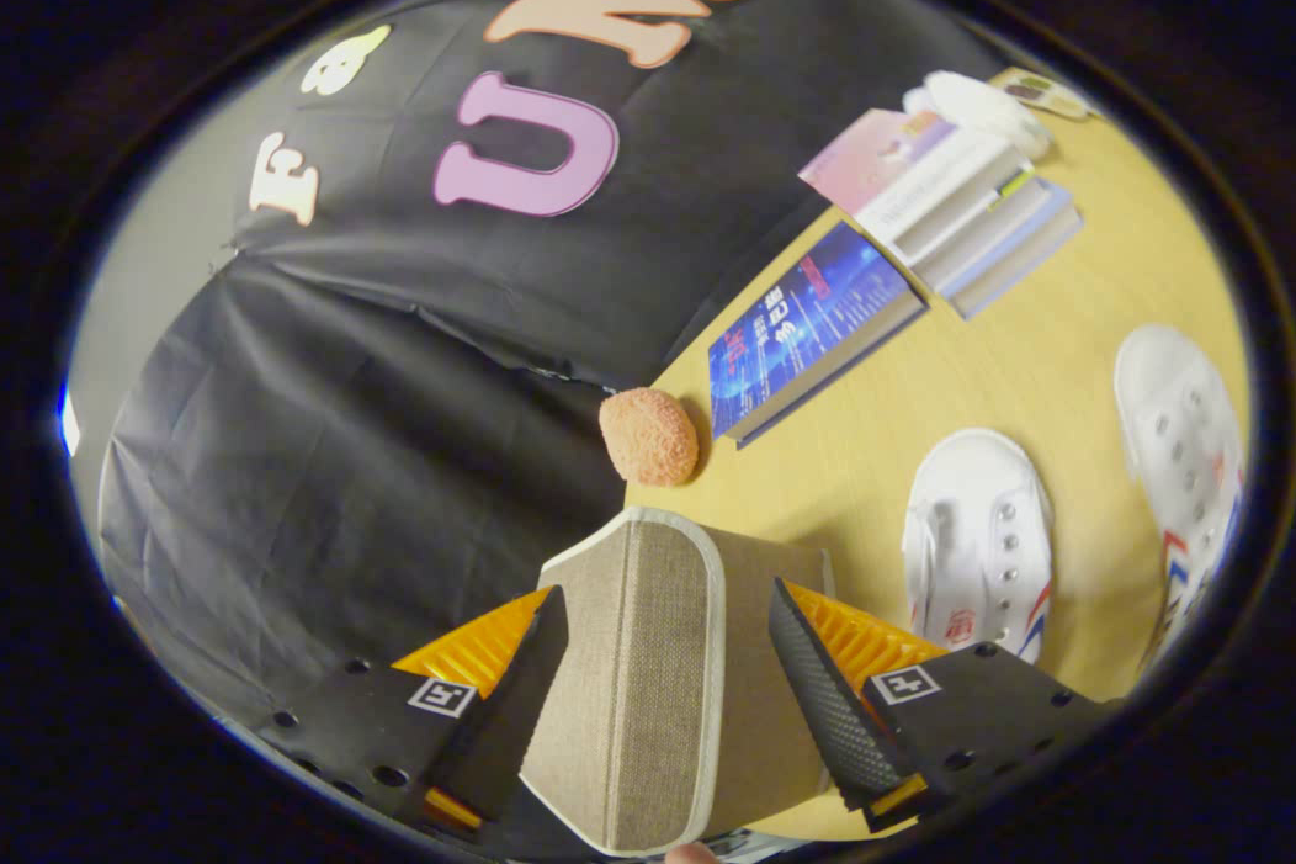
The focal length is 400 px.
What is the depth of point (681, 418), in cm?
49.9
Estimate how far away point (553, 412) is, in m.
0.836
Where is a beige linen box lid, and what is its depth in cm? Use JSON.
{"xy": [636, 641], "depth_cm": 16.3}
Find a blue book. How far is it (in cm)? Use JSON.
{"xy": [814, 328], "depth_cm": 34.7}
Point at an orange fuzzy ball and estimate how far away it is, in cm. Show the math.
Location: (647, 436)
Opposite edges: (609, 453), (694, 424)
Size in the image = √((694 − 609)² + (453 − 424)²) = 90 px
Real size ≈ 11.7 cm
Depth = focal length × real size / size in the image = 400 × 11.7 / 90 = 52.0 cm
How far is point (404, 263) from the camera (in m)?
0.633
